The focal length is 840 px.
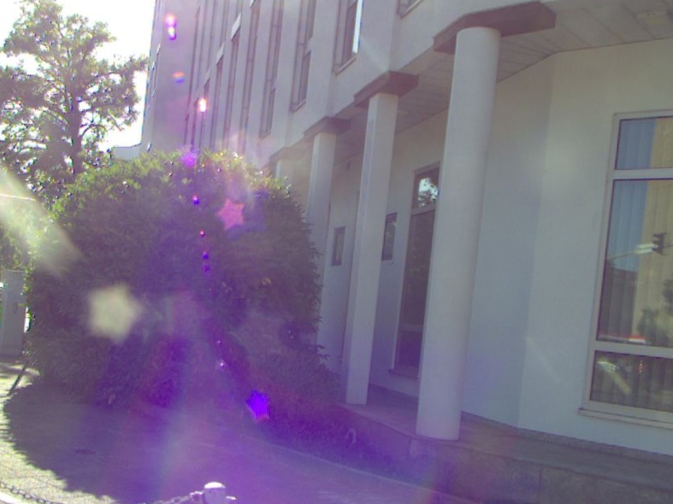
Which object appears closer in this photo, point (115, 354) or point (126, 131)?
point (115, 354)

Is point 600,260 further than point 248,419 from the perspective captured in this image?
No

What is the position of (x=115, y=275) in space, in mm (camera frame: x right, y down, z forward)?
(-2517, 246, 9327)

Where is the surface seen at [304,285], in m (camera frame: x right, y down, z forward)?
(-0.42, 0.40, 10.23)

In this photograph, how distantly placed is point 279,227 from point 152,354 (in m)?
2.07

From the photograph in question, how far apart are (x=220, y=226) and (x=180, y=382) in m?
1.76

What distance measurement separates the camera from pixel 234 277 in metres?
9.34

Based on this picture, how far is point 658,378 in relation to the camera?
8.01 m

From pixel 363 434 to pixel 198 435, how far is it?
175 centimetres

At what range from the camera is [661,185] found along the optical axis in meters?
8.26

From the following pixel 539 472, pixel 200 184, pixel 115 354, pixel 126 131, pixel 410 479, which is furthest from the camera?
pixel 126 131

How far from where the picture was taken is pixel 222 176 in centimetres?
1012

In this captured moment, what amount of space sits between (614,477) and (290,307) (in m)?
4.31

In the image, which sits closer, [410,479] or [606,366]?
[410,479]

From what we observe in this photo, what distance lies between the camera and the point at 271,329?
9.55m

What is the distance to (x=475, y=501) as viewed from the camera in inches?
274

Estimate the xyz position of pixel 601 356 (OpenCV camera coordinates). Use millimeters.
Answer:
(2429, 960, 8289)

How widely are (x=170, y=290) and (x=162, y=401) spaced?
4.54 ft

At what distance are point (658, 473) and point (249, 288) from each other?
4430mm

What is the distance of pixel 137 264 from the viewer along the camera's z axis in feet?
30.3

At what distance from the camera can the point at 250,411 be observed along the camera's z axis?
31.7 ft

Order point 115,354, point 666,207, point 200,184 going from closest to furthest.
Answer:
1. point 666,207
2. point 115,354
3. point 200,184

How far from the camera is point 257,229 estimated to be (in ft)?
31.9
